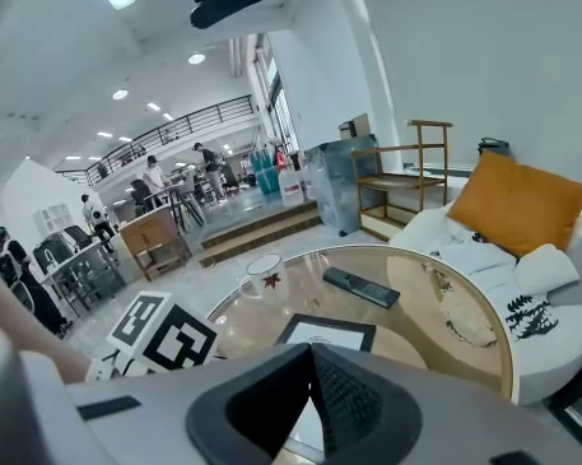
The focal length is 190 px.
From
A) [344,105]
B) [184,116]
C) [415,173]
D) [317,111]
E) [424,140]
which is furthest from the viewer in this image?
[184,116]

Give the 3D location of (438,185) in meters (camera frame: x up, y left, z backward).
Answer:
(0.308, -0.892, -0.966)

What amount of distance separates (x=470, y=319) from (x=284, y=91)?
400.7 centimetres

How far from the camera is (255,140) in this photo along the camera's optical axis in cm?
468.2

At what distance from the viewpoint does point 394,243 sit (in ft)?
2.562

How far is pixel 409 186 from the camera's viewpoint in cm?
94.3

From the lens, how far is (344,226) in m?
1.595

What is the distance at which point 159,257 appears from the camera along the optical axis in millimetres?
2267

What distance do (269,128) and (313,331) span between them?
16.635ft

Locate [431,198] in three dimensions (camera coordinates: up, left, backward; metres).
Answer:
(0.247, -0.922, -1.077)

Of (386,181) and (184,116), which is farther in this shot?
(184,116)

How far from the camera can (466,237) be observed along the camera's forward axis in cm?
63.6

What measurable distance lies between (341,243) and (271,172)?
2.631 meters

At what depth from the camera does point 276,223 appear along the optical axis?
2.246m

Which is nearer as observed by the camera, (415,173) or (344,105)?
(415,173)

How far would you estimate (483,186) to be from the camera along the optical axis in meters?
0.591

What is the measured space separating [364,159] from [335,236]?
2.299ft

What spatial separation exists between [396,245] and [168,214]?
2.447 m

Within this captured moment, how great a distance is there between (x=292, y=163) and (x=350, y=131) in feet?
3.678

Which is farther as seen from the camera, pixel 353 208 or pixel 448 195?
pixel 353 208

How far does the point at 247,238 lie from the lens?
2.070 metres

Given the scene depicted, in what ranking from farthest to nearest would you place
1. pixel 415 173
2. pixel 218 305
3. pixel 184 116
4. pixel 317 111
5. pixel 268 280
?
pixel 184 116 > pixel 317 111 > pixel 415 173 > pixel 218 305 > pixel 268 280

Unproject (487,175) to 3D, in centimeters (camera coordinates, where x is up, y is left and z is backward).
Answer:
(27.7, -84.7, -58.2)
